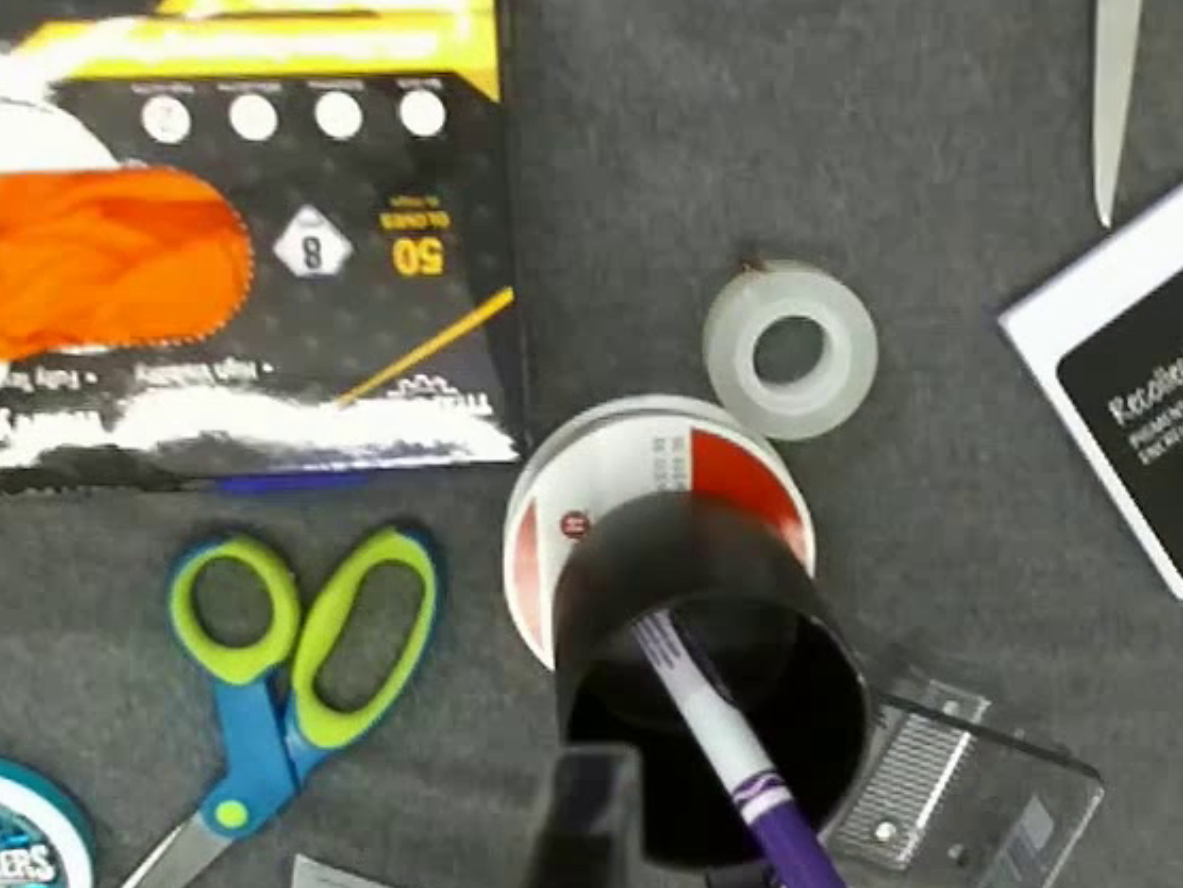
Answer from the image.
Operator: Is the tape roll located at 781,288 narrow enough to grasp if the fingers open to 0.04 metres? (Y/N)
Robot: N
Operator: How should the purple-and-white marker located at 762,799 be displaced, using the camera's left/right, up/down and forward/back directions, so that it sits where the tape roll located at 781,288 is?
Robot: right 0.005 metres / up 0.152 metres / forward 0.085 metres
